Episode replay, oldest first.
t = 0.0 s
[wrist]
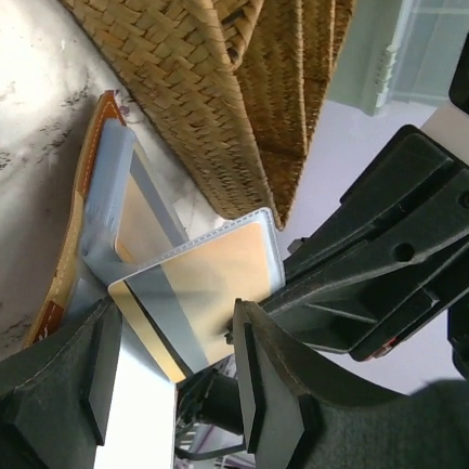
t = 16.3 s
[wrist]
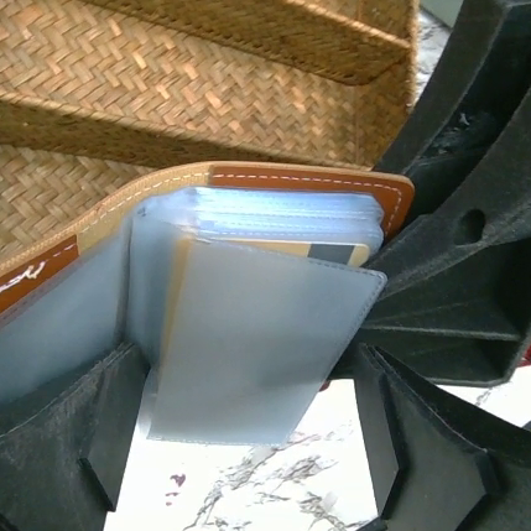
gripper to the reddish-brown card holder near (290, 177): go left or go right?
Right

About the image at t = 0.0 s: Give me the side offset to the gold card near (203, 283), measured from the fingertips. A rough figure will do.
1 cm to the right

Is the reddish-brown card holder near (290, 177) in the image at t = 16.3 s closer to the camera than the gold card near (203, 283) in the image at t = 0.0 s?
Yes

